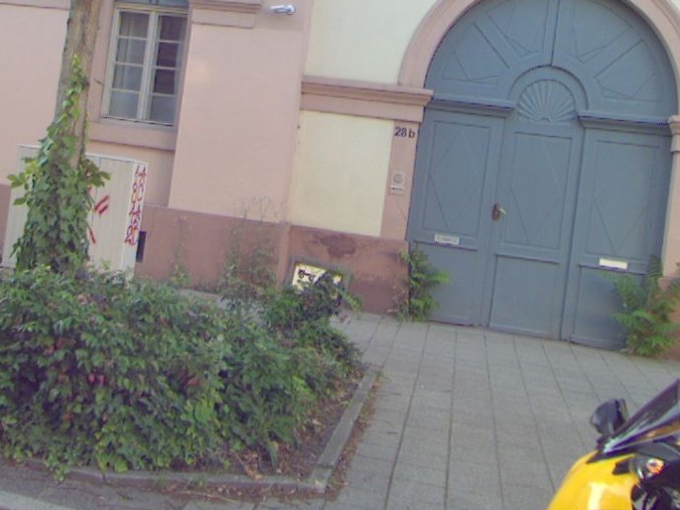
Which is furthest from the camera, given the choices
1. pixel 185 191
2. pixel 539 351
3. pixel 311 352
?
pixel 185 191

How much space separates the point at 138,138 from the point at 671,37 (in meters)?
6.06

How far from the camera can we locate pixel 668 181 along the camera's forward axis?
11.1 m

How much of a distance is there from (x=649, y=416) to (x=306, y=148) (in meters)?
4.85

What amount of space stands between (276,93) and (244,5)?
1.03 meters

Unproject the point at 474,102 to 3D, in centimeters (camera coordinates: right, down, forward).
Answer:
(151, -168, 1128)

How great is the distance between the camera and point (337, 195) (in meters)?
11.4

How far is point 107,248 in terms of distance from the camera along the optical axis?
8366 millimetres

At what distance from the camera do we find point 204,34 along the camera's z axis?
36.2 ft

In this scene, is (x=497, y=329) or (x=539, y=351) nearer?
(x=539, y=351)

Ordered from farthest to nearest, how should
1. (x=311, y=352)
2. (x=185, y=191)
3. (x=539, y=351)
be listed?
(x=185, y=191) > (x=539, y=351) > (x=311, y=352)

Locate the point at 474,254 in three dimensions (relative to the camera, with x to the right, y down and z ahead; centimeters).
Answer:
(150, -2, 1143)

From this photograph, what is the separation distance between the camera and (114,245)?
8432mm

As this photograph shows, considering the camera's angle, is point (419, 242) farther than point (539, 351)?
Yes

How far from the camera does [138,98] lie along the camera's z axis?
11.9 meters

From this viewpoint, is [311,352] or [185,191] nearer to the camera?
[311,352]

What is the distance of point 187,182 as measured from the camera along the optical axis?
1117cm

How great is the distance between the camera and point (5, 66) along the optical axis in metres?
11.4

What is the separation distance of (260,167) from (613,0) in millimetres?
4322

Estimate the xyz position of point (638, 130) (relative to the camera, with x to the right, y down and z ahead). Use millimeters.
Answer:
(3261, -1342, 11124)

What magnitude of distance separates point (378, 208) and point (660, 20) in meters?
3.62

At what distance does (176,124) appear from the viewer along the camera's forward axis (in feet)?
37.5

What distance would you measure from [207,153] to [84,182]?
5460mm
